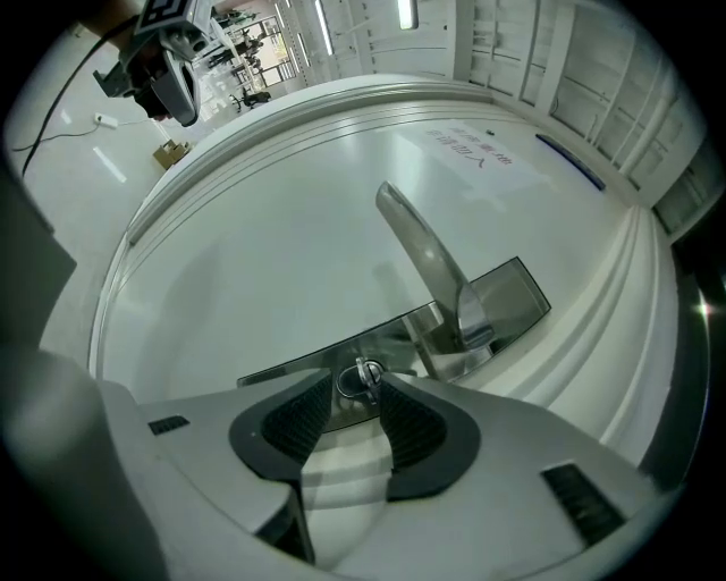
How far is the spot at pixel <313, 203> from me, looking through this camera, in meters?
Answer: About 0.230 m.
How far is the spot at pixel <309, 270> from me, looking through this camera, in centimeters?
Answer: About 18.3 cm.
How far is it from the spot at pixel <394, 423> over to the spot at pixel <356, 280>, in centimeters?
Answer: About 12.5 cm.
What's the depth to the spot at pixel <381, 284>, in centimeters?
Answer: About 16.5 cm.
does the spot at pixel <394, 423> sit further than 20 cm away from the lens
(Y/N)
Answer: N.
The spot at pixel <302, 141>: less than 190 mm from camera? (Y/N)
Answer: N.
